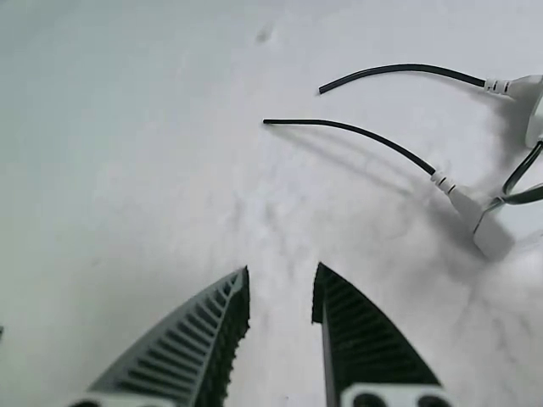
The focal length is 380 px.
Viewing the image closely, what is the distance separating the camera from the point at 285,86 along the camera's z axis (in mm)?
257

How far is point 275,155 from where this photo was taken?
0.763 feet

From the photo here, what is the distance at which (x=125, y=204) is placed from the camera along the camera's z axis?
0.228 metres

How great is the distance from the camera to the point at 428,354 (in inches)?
6.74

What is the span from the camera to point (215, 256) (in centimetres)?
20.6

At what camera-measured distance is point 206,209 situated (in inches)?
8.68

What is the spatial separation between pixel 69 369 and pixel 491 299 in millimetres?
202

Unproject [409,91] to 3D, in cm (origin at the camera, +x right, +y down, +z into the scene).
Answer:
(9.1, -6.7, 24.2)

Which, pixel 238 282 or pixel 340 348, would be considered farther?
pixel 238 282

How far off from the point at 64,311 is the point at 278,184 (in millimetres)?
132

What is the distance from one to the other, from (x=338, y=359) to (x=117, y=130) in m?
0.220

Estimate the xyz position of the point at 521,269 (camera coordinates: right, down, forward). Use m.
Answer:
(0.122, 0.033, 0.183)

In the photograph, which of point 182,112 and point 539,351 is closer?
point 539,351

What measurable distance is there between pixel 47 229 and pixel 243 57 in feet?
0.559

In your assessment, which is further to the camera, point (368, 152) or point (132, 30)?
point (132, 30)

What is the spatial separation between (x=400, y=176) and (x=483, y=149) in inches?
1.89

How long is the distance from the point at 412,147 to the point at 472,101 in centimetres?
4.9

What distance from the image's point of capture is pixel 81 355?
0.189m

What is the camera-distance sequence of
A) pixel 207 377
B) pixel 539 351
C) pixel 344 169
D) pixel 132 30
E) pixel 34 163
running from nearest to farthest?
pixel 207 377 < pixel 539 351 < pixel 344 169 < pixel 34 163 < pixel 132 30

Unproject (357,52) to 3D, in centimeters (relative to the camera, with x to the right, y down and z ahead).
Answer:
(6.4, -9.9, 26.3)

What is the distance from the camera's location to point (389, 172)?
0.217 meters

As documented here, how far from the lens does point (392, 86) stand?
0.805 ft

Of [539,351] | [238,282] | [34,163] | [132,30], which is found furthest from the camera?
[132,30]
